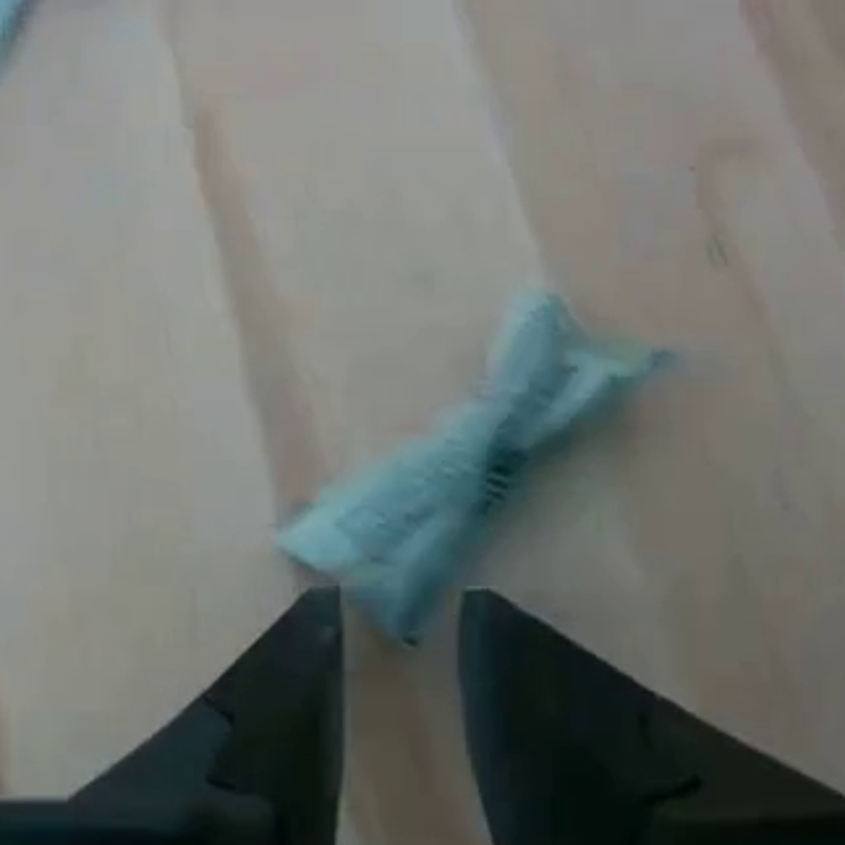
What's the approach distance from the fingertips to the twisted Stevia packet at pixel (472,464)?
1.4 cm or so.

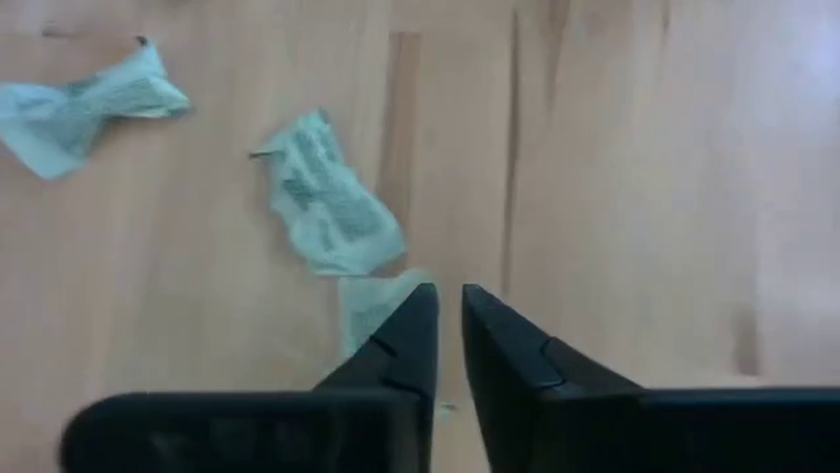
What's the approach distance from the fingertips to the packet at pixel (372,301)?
2.5 cm or so.

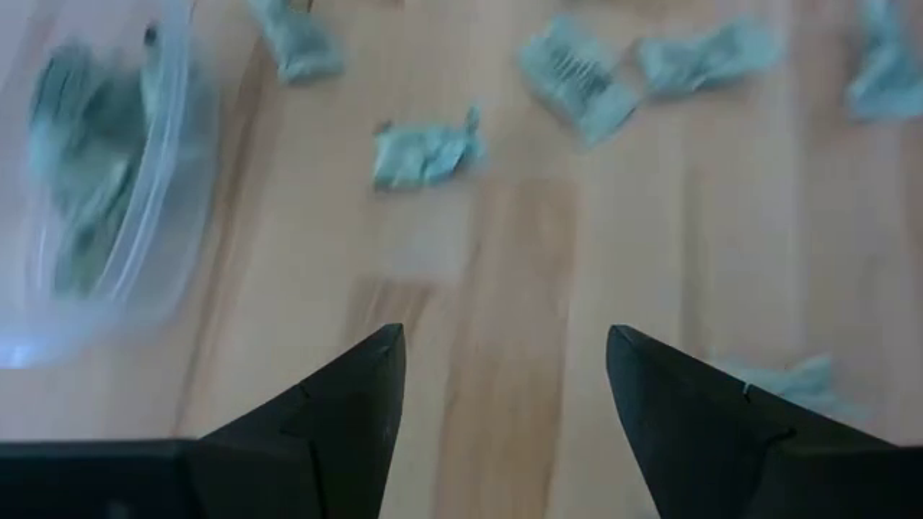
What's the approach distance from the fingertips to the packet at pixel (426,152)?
9.7 cm or so.

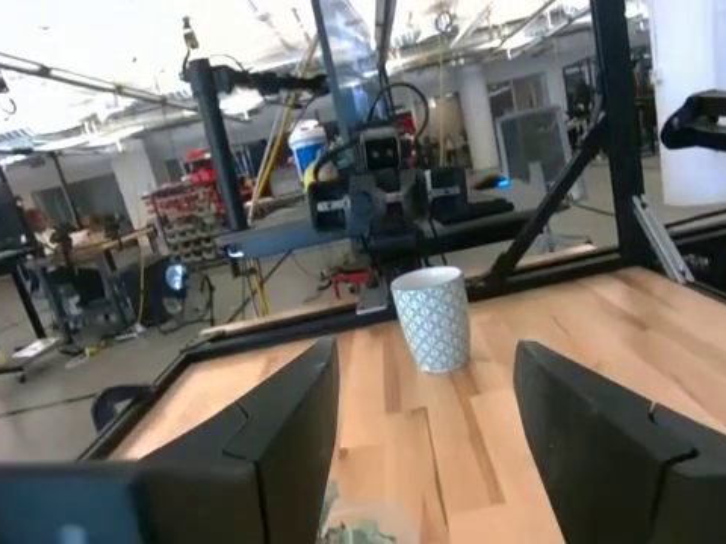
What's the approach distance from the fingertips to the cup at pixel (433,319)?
35.9 cm or so.

